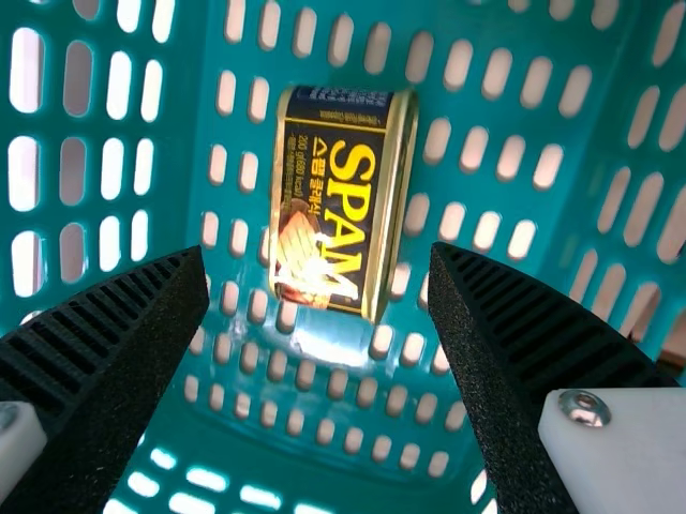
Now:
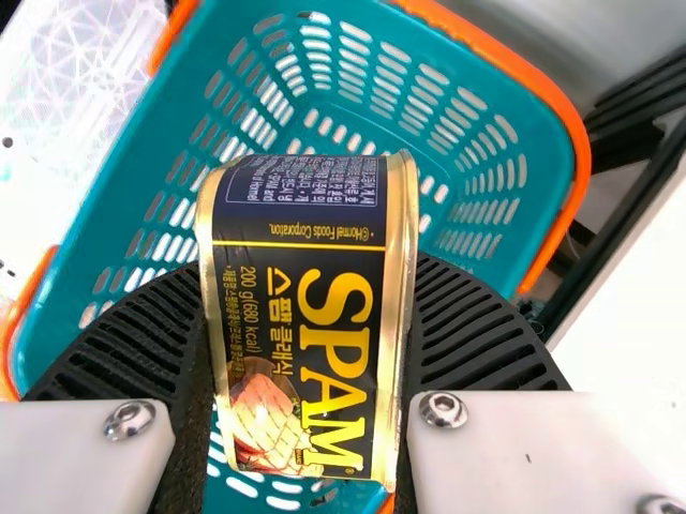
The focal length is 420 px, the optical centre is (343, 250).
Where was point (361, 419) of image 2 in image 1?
moved
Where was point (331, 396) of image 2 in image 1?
moved
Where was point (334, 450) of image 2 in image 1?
moved
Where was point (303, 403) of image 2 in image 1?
moved
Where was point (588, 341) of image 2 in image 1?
out of view
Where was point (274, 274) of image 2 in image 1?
moved
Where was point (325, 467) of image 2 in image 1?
moved
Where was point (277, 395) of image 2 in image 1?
moved
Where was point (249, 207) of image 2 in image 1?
moved
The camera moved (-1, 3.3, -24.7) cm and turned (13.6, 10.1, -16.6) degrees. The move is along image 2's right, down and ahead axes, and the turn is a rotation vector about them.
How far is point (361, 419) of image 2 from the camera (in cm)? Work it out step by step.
Same point in image 1: it moved, so can't triangulate
Depth by eye: about 10.6 cm
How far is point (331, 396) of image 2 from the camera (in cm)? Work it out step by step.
Same point in image 1: it moved, so can't triangulate
Depth by eye: about 10.4 cm
